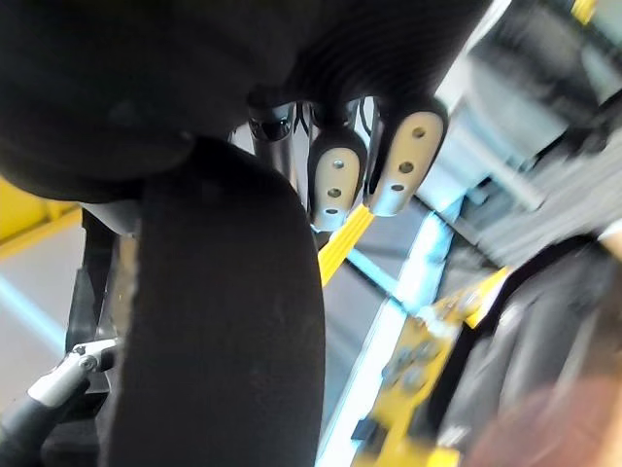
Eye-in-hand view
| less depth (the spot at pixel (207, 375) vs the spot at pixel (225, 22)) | the spot at pixel (225, 22) |
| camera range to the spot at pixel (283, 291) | 7 centimetres |
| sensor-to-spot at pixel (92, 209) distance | 7 centimetres |
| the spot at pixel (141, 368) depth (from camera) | 6 centimetres |
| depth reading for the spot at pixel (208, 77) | 5 centimetres |
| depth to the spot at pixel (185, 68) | 5 centimetres |
